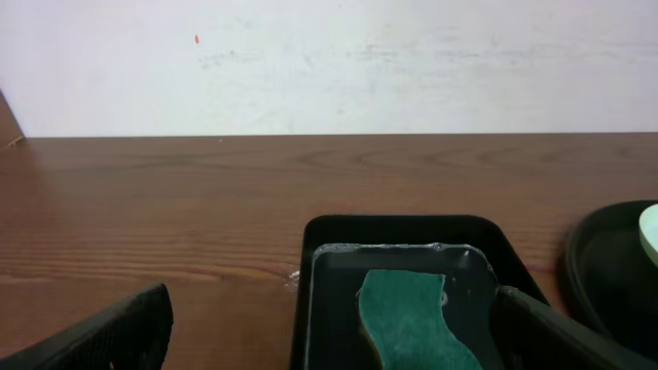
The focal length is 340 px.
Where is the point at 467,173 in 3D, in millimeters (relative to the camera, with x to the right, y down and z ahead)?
(200, -18, 491)

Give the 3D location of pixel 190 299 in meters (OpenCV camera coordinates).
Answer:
(-0.126, 0.102, 0.297)

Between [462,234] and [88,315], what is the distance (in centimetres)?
35.3

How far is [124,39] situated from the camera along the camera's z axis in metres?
0.538

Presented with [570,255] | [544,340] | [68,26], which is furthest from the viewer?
[68,26]

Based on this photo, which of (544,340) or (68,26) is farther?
(68,26)

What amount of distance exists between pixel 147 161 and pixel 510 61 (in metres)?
0.621

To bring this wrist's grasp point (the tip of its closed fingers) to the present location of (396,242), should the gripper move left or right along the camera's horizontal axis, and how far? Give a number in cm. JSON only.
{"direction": "right", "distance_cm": 6.8}

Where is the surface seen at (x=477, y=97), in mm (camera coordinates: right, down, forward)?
(258, -157, 589)

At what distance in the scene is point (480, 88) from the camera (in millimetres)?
582

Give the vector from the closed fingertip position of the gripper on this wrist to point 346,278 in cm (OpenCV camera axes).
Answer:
(1.5, 5.3, 21.8)

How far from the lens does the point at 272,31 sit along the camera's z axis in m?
0.533

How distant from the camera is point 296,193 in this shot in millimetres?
447

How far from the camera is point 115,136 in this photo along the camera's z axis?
621 millimetres

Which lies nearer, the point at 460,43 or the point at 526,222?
the point at 526,222

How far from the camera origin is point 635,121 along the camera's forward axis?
61.6 centimetres

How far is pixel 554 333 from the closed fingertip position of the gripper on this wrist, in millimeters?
54

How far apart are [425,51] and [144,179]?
0.481 m

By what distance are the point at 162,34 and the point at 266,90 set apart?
184mm

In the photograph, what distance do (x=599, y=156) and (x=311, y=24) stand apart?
512 mm

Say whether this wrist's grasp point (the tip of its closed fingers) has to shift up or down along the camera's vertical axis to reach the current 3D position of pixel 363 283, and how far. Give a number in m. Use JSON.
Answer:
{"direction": "down", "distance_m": 0.049}

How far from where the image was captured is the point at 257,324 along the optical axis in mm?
276

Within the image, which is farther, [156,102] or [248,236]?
[156,102]

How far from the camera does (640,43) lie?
547 millimetres

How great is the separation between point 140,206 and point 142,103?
25.8cm

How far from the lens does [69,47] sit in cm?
54.3

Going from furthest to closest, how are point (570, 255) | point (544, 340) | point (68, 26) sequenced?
1. point (68, 26)
2. point (570, 255)
3. point (544, 340)
